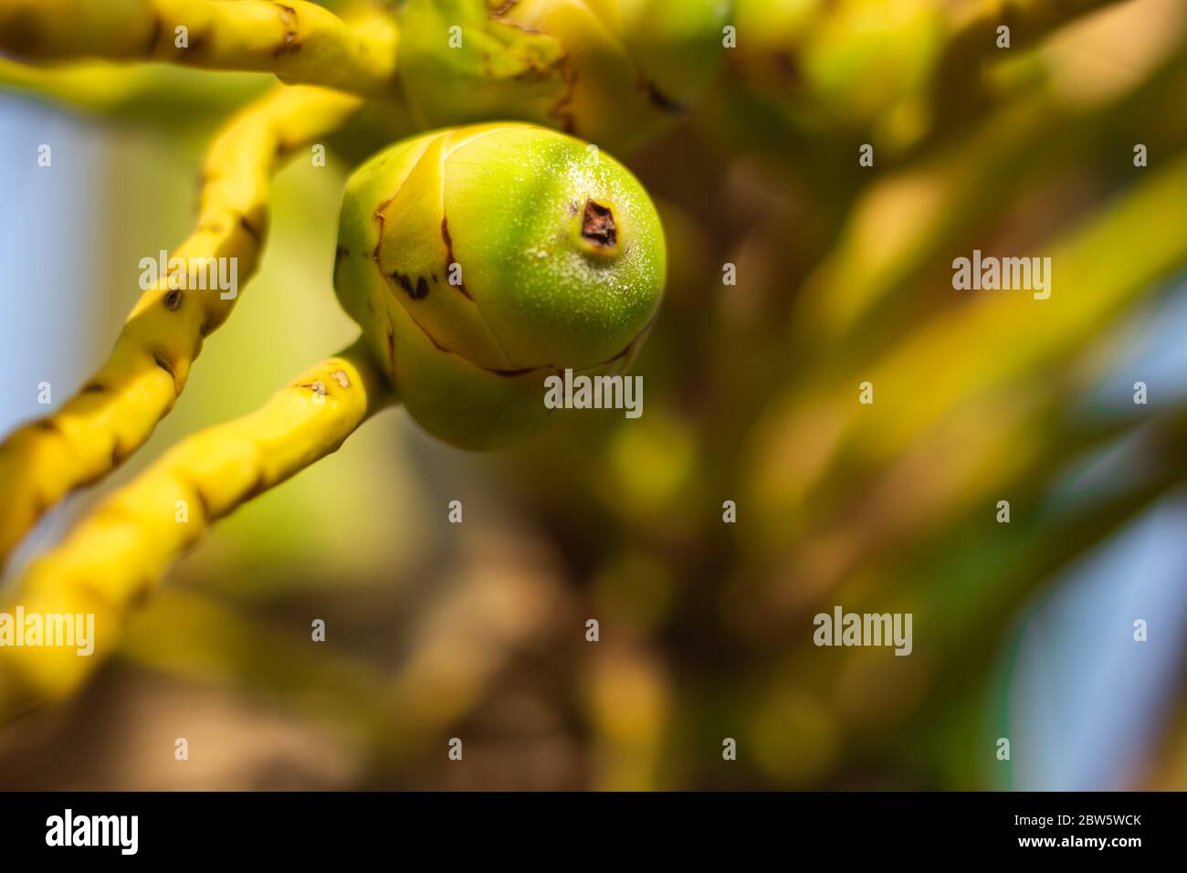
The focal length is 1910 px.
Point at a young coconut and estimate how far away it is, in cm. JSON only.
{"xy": [495, 273], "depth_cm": 29.0}
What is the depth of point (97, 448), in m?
0.259
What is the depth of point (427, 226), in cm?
29.5
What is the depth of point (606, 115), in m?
0.322
